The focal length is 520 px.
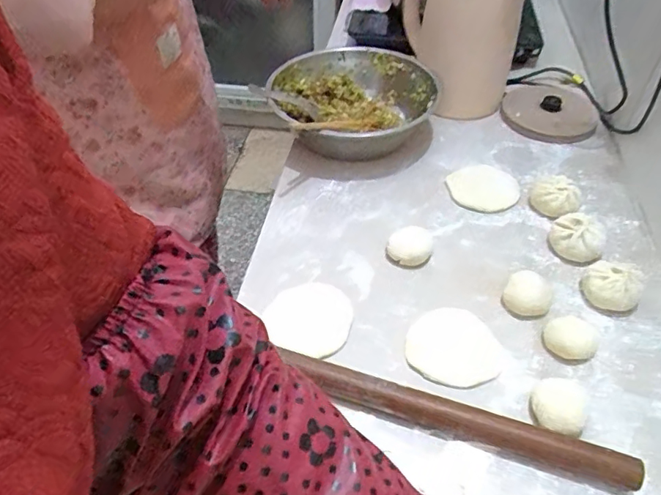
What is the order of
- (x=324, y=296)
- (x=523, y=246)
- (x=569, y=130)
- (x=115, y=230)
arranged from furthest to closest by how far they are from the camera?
(x=569, y=130), (x=523, y=246), (x=324, y=296), (x=115, y=230)

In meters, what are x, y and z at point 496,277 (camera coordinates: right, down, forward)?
(0.205, 0.037, 0.639)

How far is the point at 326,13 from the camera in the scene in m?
1.78

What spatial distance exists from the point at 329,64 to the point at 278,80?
4.21 inches

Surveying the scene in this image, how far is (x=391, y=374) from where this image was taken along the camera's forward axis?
54.0 centimetres

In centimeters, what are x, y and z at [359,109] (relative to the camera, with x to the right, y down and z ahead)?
(5.0, -24.0, 89.6)

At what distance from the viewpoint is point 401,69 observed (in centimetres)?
88.0

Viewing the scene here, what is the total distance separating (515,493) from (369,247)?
12.68 inches

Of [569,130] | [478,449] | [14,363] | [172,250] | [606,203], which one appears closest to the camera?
[14,363]

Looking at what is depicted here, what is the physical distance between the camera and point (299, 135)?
2.633 ft

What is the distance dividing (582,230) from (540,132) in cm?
26.7

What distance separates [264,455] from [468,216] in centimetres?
53.1

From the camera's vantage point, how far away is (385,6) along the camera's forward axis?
1138 mm

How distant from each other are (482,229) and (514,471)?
1.073ft

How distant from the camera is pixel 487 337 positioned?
58.1 cm

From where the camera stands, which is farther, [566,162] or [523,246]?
[566,162]

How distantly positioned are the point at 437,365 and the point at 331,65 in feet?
1.90

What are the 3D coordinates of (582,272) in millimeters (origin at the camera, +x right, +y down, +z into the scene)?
(312, 30, 637)

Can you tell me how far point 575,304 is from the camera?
60.6 centimetres

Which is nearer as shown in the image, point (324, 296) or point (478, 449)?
point (478, 449)

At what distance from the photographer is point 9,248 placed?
134 millimetres

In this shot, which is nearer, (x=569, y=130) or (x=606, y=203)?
(x=606, y=203)

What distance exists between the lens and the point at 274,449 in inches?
10.32
